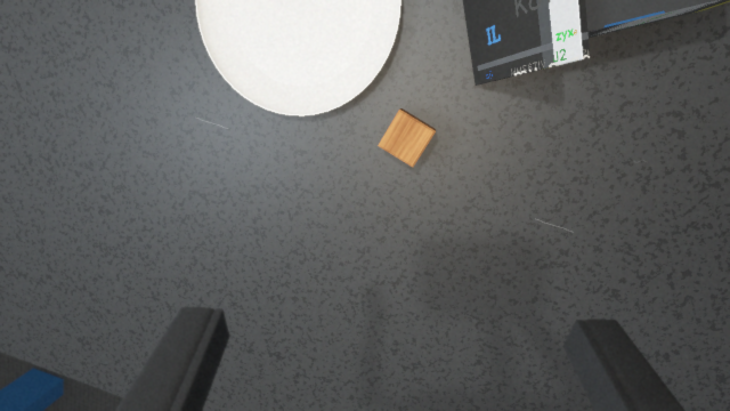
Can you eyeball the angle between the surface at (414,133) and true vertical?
90 degrees
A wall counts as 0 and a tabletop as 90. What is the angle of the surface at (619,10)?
90 degrees
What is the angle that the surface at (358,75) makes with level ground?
26 degrees
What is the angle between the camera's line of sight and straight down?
18 degrees
